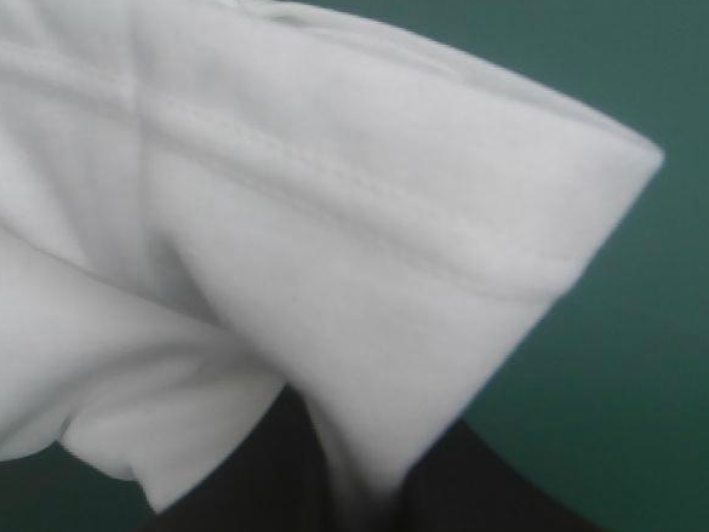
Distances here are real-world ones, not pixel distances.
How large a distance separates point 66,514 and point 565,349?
0.18 m

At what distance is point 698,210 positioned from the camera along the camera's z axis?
0.19m

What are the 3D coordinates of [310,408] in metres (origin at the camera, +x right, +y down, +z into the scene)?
(-0.007, 0.022, 0.093)

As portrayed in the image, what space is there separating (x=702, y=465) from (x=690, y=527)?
23mm

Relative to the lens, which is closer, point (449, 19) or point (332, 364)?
point (332, 364)

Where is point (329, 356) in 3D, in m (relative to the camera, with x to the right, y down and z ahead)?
(-0.004, 0.014, 0.095)

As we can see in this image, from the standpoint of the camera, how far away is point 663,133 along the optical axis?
0.19 metres

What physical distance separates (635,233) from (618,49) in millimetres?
58

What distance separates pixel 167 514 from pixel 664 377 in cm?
18.2

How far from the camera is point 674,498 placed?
0.21 metres

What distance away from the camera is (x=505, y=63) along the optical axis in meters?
0.19

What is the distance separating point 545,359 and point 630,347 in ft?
0.09

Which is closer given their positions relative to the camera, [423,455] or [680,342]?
[423,455]

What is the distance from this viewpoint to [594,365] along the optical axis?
20.2 centimetres

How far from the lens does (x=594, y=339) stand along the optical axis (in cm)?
20.0

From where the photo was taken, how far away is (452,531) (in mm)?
63

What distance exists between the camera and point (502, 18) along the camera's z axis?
0.601 feet

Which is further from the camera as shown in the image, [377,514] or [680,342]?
[680,342]

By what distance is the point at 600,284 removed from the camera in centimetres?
19.7

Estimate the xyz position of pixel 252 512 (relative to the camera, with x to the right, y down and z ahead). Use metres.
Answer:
(-0.011, 0.027, 0.067)

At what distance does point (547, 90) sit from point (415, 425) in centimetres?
13.6
